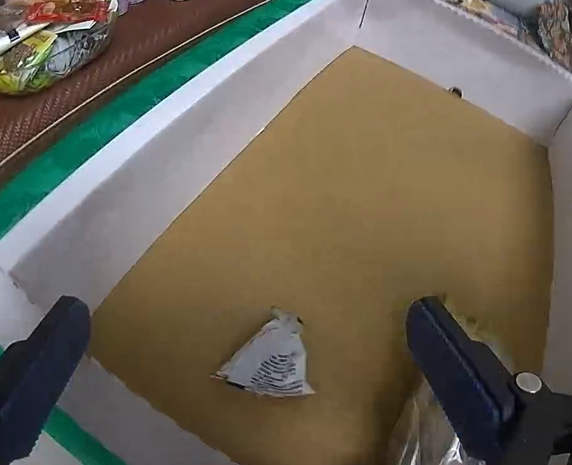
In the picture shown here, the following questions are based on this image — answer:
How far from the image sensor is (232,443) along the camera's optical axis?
0.613 feet

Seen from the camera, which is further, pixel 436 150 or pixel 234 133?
pixel 436 150

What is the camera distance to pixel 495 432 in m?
0.064

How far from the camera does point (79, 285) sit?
0.180 metres

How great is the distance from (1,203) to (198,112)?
182 mm

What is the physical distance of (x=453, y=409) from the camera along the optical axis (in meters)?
0.082

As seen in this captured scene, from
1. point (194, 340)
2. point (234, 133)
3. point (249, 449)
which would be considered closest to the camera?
point (249, 449)

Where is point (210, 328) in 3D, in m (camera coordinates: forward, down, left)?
(0.221, 0.057, 0.043)

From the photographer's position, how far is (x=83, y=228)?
15.8 centimetres

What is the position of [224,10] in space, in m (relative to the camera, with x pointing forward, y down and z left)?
(0.637, -0.413, 0.108)

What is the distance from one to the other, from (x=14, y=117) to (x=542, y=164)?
0.646 meters

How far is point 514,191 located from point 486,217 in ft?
0.222

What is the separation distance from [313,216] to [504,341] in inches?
6.91

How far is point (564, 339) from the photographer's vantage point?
0.753ft

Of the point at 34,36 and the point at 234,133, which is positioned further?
the point at 34,36

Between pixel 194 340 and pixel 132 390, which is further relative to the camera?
pixel 194 340

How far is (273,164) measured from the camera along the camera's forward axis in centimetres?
30.4

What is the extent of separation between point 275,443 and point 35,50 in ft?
1.650

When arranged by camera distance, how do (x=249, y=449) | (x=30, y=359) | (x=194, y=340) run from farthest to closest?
(x=194, y=340) > (x=249, y=449) > (x=30, y=359)

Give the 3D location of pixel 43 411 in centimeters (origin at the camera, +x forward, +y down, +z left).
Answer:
(7.2, 4.4, 5.5)

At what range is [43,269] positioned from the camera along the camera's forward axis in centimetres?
14.4

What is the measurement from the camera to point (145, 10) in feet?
1.867

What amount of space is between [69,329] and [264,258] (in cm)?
17.1
